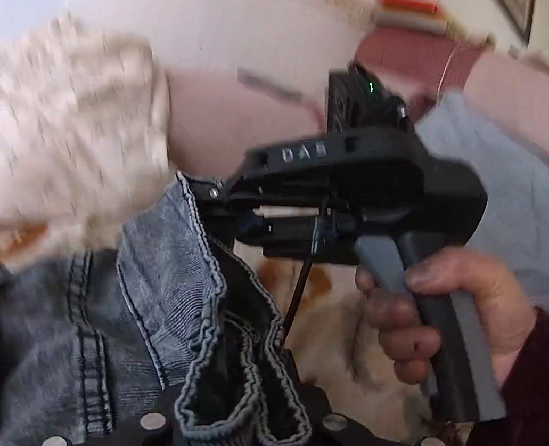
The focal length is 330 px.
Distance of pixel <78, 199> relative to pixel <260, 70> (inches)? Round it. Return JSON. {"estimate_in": 25}
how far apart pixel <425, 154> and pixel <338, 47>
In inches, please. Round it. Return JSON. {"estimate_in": 36}
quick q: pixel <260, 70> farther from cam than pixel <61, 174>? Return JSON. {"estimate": true}
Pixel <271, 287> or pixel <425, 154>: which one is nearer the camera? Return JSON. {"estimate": "pixel <425, 154>"}
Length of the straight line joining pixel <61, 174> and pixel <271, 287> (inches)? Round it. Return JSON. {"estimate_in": 12}
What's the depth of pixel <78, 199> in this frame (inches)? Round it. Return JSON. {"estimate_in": 14}
